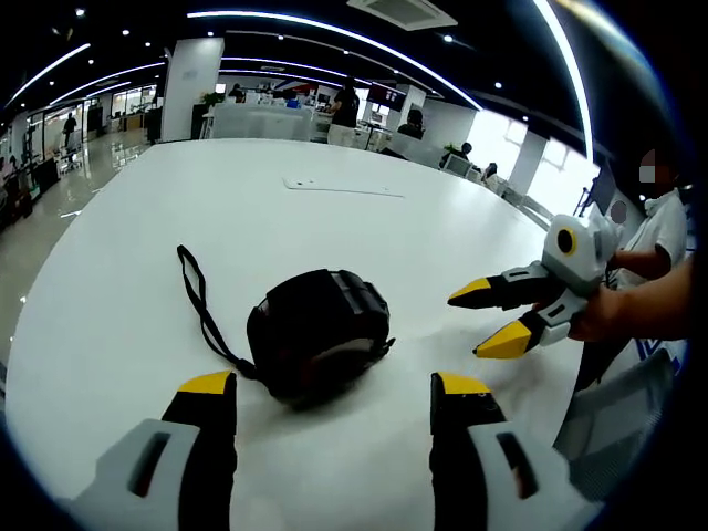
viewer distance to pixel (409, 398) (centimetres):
16
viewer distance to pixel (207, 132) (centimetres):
235
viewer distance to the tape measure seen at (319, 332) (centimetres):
11
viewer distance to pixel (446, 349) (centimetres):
21
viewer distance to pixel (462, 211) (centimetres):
65
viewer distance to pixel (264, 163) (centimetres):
54
